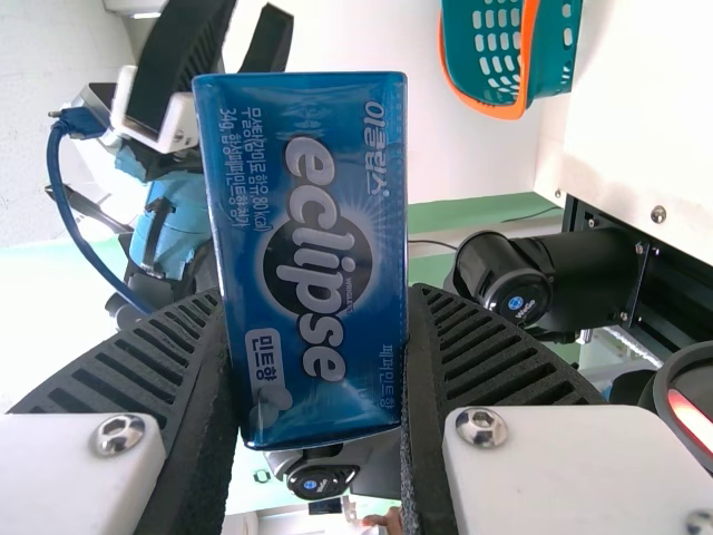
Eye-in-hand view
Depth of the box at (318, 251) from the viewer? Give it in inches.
3.2 inches
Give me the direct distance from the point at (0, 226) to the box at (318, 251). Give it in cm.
363.1 centimetres
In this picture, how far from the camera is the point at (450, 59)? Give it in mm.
650 millimetres
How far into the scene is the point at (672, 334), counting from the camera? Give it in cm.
38.6 centimetres
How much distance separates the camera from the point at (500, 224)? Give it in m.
1.029 metres
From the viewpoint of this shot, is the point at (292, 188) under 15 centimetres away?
Yes
